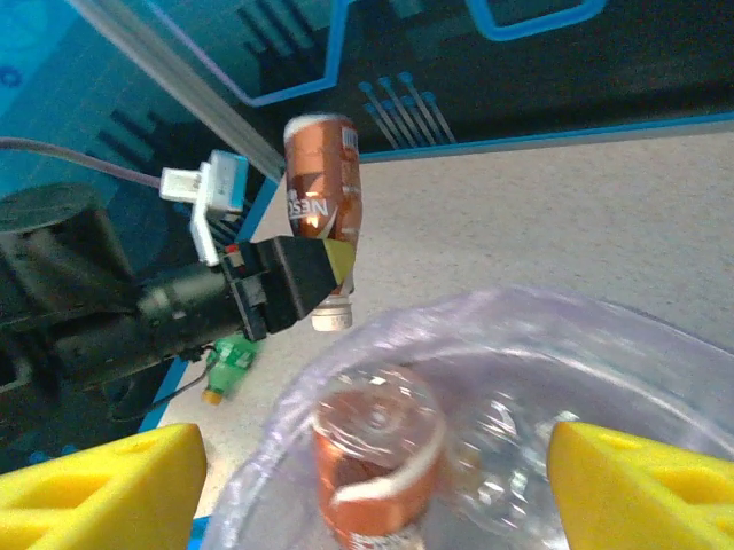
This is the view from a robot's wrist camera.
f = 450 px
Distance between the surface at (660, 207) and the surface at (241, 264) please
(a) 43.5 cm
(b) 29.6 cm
(a)
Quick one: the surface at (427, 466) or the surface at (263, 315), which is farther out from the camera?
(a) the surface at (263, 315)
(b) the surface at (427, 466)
(a)
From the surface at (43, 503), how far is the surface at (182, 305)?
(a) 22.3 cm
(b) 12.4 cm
(a)
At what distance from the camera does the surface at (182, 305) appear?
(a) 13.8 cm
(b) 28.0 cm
(b)
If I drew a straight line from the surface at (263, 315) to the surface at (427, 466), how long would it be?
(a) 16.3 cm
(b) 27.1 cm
(a)
